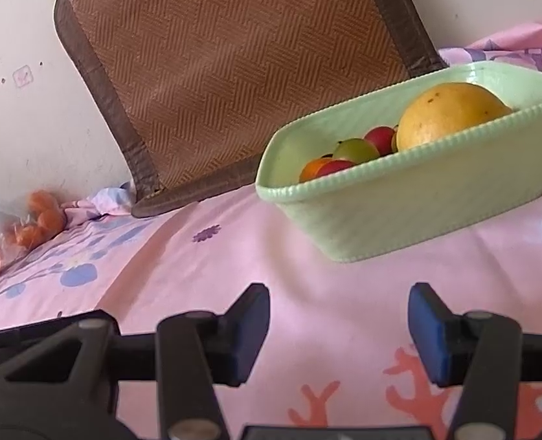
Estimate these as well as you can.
the depth at the green basket seen at column 412, row 205? Tell me briefly.

22.3 centimetres from the camera.

Depth reading at point column 236, row 260? Tell me briefly.

Close to 30.9 centimetres.

What's the distance from my viewpoint to point column 168, row 257? Answer in a sentence.

The camera is 36.5 centimetres from point column 168, row 257.

is point column 451, row 50 behind point column 184, row 294 depth-wise
Answer yes or no.

Yes.

How far does point column 147, row 245 lie from the point of view of this shot? Answer in a sentence.

That's 38.3 centimetres.

Let me know the depth of point column 45, row 32. Answer in a sentence.

That's 55.3 centimetres.

